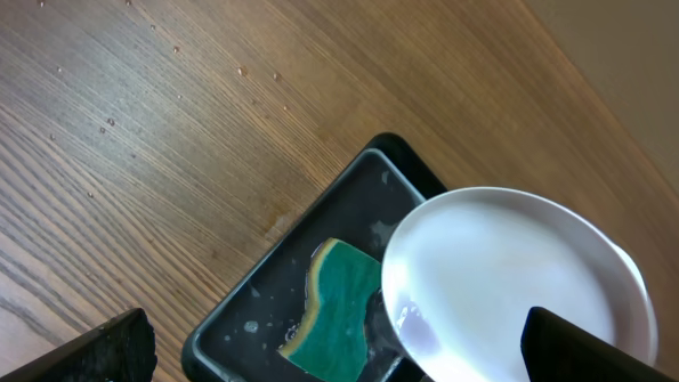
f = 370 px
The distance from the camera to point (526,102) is 47 centimetres.
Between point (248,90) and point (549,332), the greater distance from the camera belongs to point (248,90).
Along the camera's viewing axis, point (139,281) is 30 centimetres out.
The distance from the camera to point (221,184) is 33 centimetres.
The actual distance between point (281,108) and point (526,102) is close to 32 centimetres.
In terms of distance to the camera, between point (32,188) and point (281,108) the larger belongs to point (281,108).
